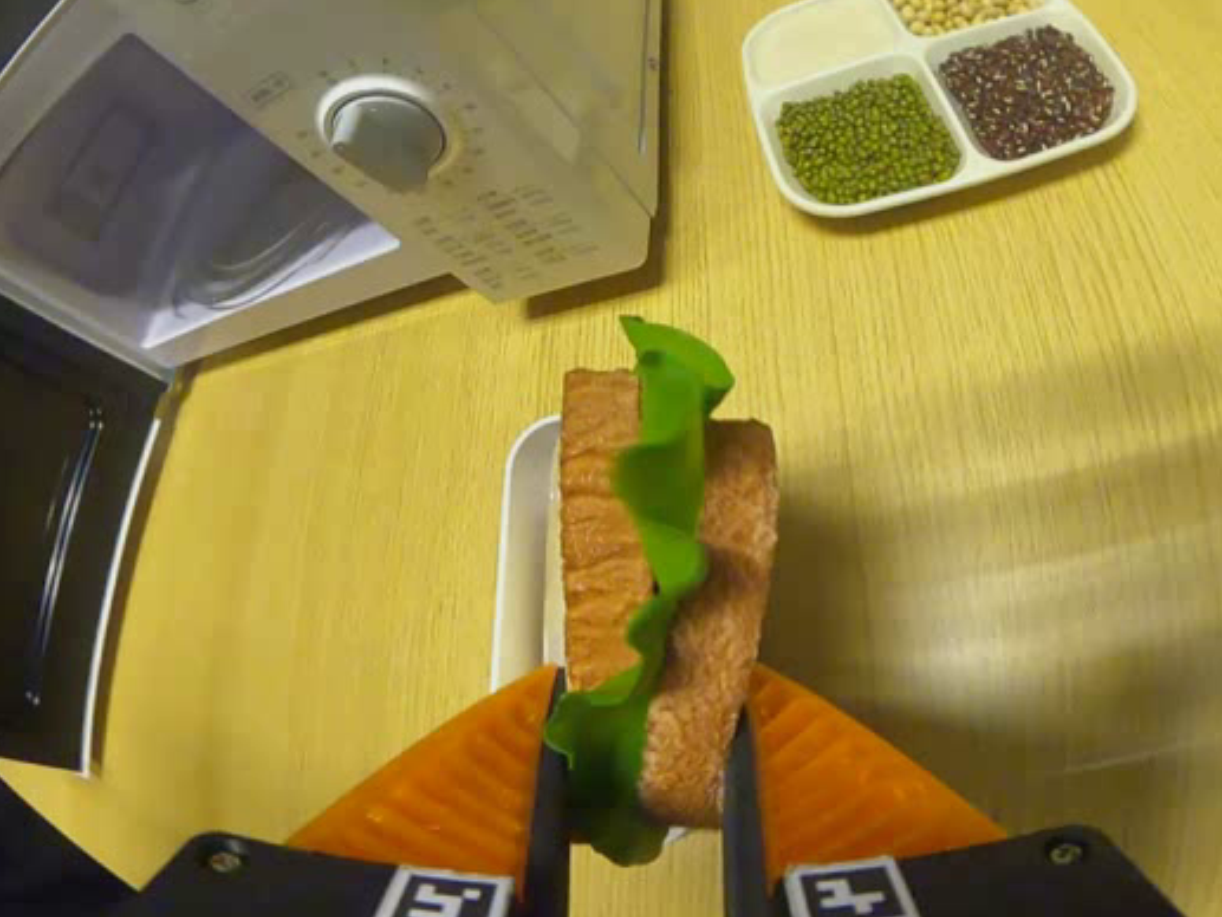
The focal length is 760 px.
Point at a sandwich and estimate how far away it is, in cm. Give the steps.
Pixel: (665, 469)
Endpoints: (563, 587), (766, 598)
Size in the image = √((766 − 563)² + (598 − 587)²) = 203 px
Real size ≈ 3.4 cm
Depth = focal length × real size ÷ size in the image = 760 × 3.4 ÷ 203 = 12.7 cm
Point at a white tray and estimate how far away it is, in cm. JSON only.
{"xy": [833, 36], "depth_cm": 32.1}
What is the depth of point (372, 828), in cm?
7.9
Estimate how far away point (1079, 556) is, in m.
0.185
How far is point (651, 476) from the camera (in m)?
0.116
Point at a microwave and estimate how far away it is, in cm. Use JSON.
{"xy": [317, 114], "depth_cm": 22.7}
